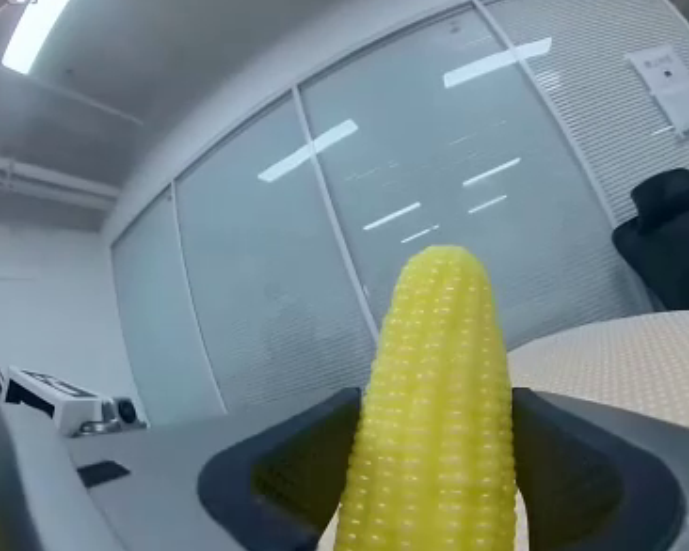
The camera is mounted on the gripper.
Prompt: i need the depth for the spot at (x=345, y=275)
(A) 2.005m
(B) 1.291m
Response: (B) 1.291m

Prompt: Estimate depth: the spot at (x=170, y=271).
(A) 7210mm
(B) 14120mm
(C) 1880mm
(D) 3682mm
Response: (C) 1880mm

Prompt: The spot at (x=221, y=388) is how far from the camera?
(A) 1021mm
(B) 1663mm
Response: (B) 1663mm

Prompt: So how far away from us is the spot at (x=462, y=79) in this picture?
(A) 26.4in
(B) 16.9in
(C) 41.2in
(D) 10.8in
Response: (C) 41.2in

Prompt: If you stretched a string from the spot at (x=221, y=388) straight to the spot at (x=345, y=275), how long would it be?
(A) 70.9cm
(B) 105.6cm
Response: (B) 105.6cm

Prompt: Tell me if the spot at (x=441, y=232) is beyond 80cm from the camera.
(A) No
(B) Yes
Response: (B) Yes

